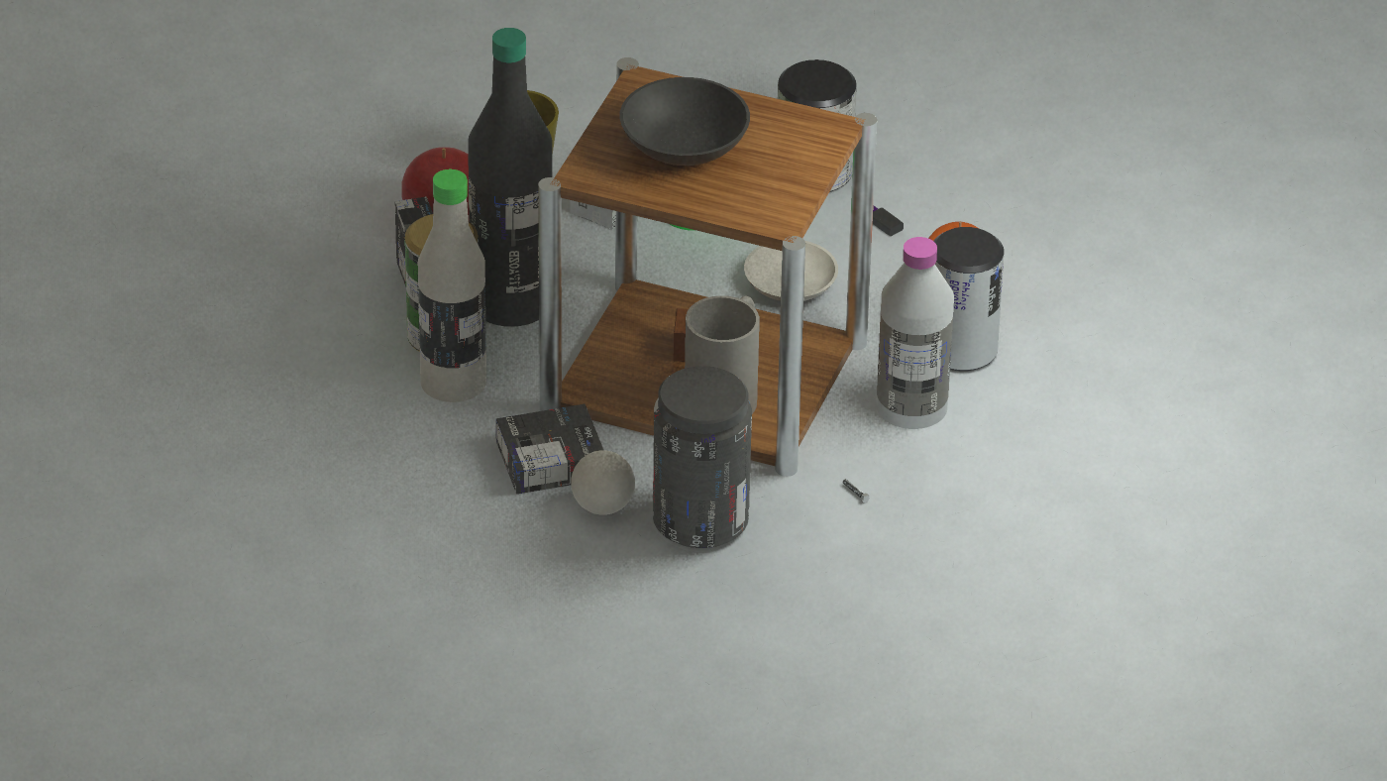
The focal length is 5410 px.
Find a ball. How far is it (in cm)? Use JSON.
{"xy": [602, 482], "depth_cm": 474.1}
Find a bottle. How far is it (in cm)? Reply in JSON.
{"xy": [452, 298], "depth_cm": 481.8}
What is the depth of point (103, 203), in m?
5.112
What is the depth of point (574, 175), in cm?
473.5
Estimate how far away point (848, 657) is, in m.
4.641
